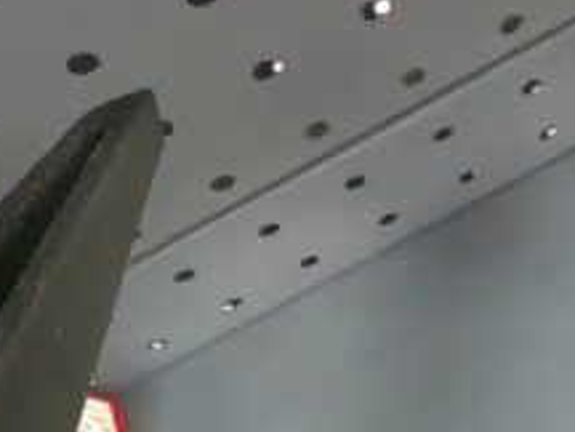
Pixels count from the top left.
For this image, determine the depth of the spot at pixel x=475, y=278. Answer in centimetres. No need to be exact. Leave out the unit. 22
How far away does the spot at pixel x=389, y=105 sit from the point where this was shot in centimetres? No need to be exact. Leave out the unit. 20
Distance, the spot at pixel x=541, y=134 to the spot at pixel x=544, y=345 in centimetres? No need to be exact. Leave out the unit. 6
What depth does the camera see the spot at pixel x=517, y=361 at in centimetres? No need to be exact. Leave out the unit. 20
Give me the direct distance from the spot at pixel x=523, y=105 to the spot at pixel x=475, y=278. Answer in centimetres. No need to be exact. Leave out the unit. 5
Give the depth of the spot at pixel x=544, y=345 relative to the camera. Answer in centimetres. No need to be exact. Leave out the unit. 20
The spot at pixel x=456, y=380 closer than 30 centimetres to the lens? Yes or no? Yes.
